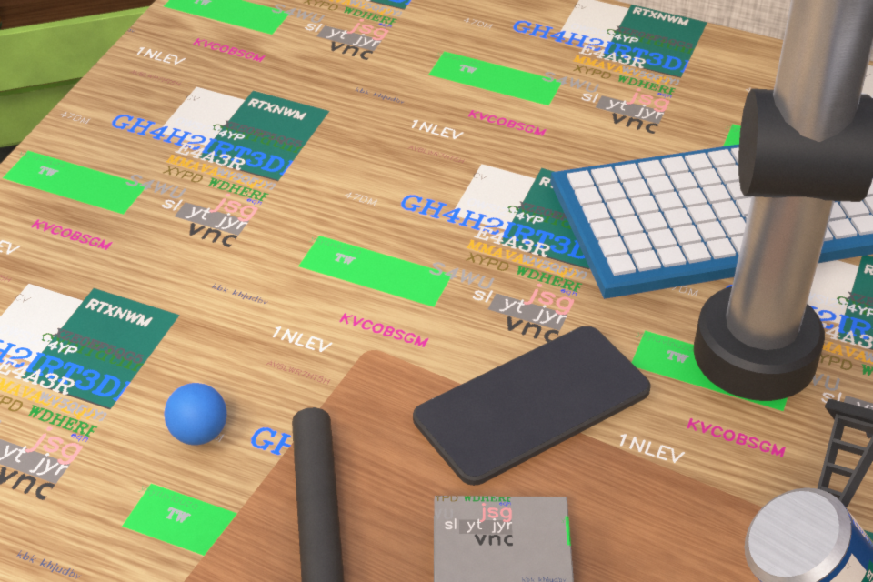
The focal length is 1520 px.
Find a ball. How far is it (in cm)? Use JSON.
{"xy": [195, 414], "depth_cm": 95.5}
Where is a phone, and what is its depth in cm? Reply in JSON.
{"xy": [530, 404], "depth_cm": 100.1}
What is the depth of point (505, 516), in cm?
91.1
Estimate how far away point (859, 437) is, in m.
0.997
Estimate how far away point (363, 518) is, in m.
0.943
